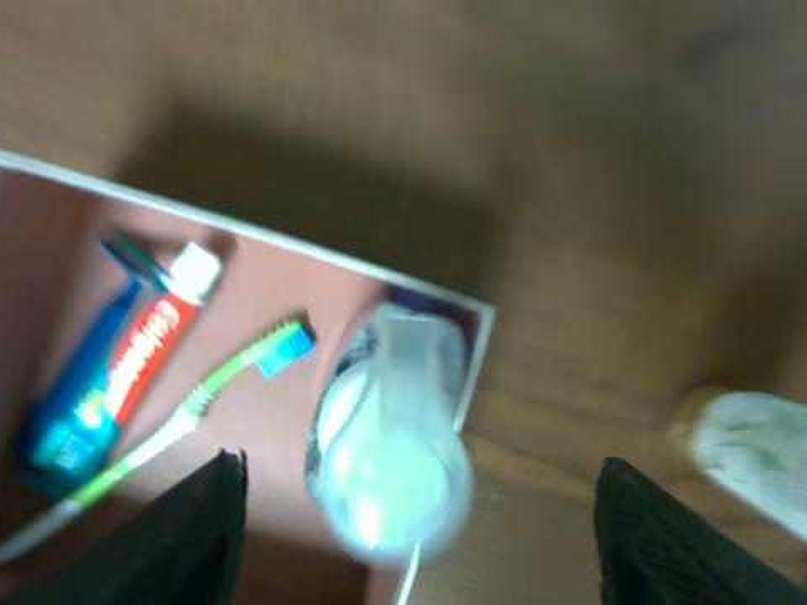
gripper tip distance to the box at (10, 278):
9 inches
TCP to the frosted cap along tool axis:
7 inches
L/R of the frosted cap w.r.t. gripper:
Left
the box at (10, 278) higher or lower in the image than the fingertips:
Higher
